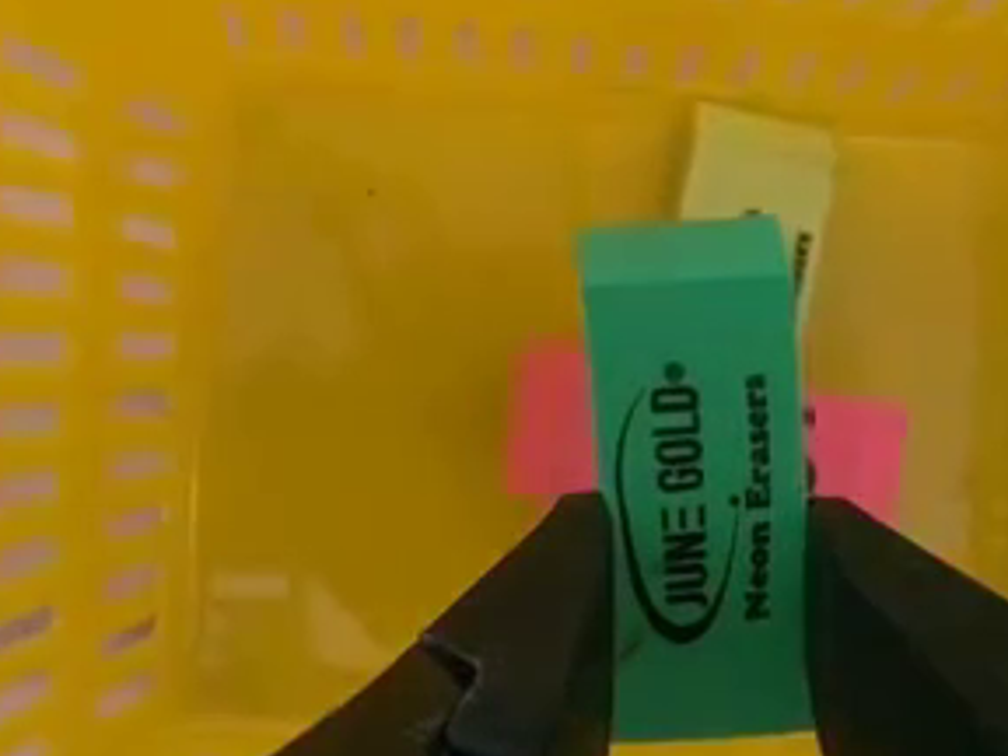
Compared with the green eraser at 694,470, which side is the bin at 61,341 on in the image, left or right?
Left
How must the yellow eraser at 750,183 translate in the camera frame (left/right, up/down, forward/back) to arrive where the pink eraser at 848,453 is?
1.2 cm to the right, then 3.5 cm down, then 0.7 cm back
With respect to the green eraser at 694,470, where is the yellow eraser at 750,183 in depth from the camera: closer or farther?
Farther
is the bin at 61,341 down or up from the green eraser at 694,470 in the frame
Up
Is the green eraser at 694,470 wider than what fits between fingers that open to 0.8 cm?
Yep
